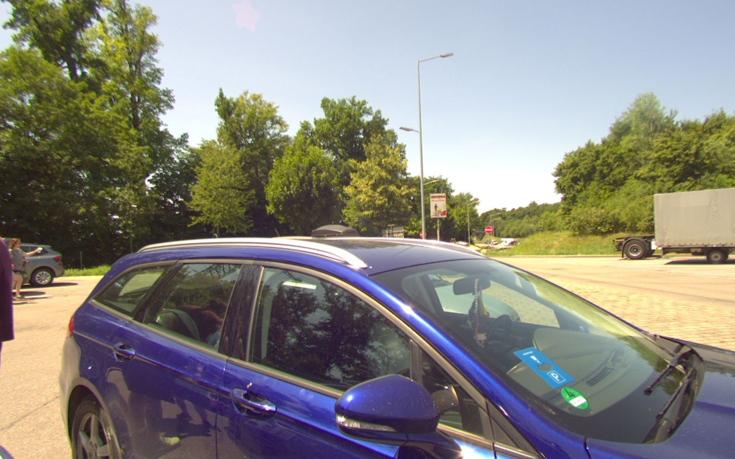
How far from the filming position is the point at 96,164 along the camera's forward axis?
84.8 ft

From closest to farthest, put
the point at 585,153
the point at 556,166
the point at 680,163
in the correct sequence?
the point at 680,163
the point at 585,153
the point at 556,166

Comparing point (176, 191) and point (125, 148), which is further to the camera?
point (176, 191)

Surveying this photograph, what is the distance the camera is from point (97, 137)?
1149 inches

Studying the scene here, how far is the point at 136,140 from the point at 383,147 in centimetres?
1854

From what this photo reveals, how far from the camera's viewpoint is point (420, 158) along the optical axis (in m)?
27.3

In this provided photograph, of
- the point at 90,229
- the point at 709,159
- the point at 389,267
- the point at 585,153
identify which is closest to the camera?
the point at 389,267

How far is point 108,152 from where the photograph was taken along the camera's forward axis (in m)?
27.1

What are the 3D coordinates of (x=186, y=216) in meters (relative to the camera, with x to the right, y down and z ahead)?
(-16.28, -1.08, 39.61)

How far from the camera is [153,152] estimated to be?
35.3 metres

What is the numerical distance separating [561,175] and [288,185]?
31.9 m

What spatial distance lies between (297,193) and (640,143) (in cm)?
3406

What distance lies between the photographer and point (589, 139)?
48798 millimetres

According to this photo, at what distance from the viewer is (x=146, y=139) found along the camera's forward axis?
35189mm

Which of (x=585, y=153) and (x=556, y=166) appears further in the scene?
(x=556, y=166)

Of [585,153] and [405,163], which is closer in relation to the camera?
[405,163]

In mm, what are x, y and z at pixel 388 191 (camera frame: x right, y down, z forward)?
(1118, -1965, 24027)

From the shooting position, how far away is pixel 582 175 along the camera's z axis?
46.8 metres

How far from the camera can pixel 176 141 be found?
4298 centimetres

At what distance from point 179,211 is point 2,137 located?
15407 mm

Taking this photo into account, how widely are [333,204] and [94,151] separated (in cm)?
1753

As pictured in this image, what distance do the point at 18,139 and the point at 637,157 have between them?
2086 inches

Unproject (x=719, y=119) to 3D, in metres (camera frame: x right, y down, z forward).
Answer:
(31.25, -9.53, 40.85)
